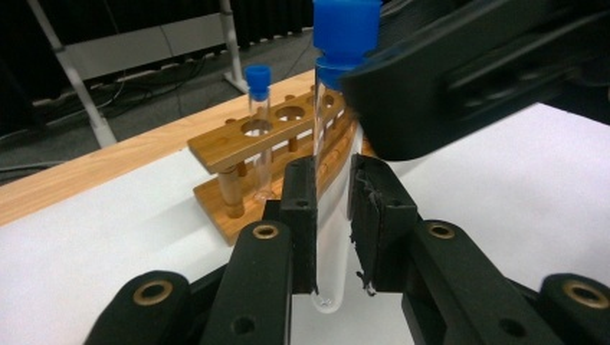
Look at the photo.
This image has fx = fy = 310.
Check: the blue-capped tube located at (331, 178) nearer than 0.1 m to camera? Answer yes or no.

Yes

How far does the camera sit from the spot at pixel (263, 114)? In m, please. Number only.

0.218

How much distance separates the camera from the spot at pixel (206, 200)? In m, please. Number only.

0.269

